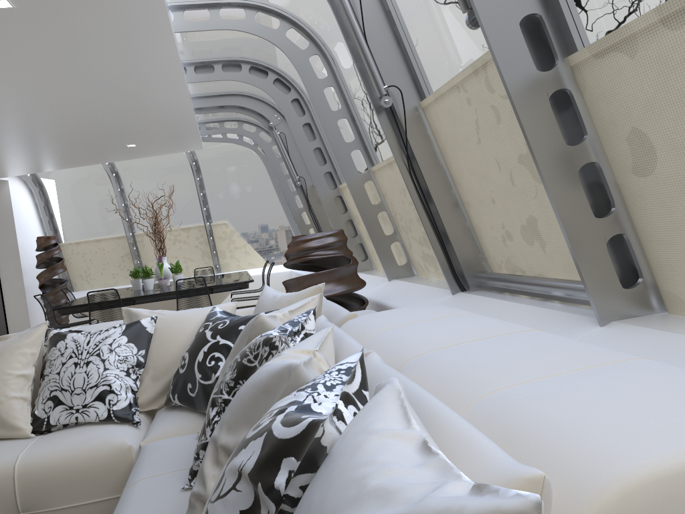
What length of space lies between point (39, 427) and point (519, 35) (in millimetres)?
2631

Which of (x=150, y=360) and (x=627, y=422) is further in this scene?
(x=150, y=360)

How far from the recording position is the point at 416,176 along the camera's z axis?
370 centimetres

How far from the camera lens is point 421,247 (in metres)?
4.84

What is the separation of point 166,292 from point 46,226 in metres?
5.47

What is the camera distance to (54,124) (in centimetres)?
697

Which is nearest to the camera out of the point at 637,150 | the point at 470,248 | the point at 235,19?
the point at 637,150

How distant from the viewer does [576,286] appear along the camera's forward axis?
266 centimetres

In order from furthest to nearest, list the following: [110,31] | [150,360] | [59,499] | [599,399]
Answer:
[110,31] → [150,360] → [59,499] → [599,399]

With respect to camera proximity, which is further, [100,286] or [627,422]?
[100,286]

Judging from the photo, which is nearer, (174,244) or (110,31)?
(110,31)

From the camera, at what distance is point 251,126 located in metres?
9.96

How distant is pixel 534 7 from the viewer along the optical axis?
2191 mm

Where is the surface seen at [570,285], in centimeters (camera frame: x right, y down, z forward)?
(104, 13, 270)

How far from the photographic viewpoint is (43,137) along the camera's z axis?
7544mm

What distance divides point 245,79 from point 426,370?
5.65 m

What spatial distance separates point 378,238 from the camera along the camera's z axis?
17.3 ft

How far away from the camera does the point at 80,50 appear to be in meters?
4.69

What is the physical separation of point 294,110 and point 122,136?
2.85 m

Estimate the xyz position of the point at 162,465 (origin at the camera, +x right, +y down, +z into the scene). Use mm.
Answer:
(-630, 728, 2072)

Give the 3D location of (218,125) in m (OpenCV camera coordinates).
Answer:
(-2.07, -2.19, 9.90)

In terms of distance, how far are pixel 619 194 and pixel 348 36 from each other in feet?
6.66

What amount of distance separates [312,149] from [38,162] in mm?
5098
